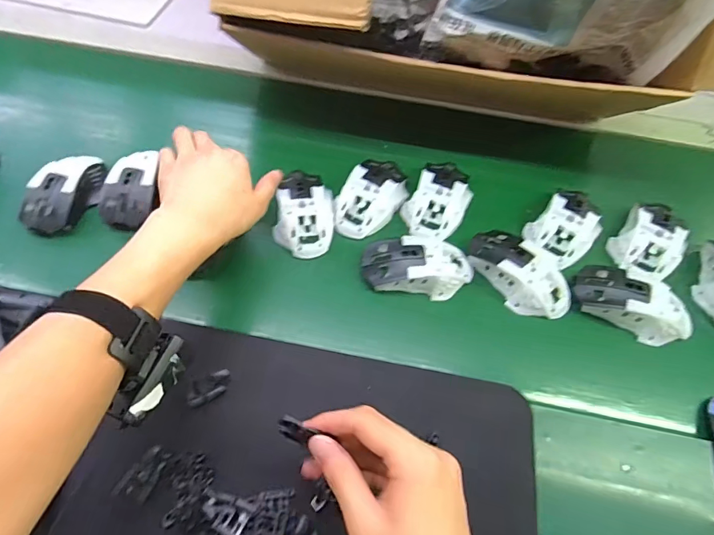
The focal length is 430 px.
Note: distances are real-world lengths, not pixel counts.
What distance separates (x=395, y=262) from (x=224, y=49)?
0.519 meters

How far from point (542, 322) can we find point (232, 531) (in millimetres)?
350

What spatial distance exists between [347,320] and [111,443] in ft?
0.790

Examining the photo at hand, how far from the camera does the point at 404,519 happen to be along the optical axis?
0.243m

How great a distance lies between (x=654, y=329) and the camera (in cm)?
45.7

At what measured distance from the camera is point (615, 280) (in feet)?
1.520

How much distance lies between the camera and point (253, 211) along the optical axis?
1.297ft

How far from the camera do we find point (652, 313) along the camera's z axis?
0.449 meters

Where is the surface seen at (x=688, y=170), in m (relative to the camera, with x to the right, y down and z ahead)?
(0.597, -0.176, 0.832)

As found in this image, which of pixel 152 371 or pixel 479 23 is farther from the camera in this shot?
pixel 479 23

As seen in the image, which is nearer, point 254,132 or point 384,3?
point 384,3

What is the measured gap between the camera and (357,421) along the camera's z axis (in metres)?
0.281

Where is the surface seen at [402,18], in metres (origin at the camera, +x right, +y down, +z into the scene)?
(0.055, -0.309, 0.544)

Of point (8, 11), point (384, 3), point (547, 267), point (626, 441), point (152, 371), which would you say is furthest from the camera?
point (8, 11)

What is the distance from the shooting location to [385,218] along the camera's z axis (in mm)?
500

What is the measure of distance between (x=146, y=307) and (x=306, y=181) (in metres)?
0.258

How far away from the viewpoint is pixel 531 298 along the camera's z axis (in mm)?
455

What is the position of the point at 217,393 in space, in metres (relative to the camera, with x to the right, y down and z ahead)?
(-0.124, 0.112, 0.377)

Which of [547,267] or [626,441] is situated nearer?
[626,441]

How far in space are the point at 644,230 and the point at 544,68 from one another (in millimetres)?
229

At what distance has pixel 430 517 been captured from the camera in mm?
244

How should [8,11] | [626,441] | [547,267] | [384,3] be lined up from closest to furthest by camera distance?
[626,441]
[547,267]
[384,3]
[8,11]

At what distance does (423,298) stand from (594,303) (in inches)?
6.83
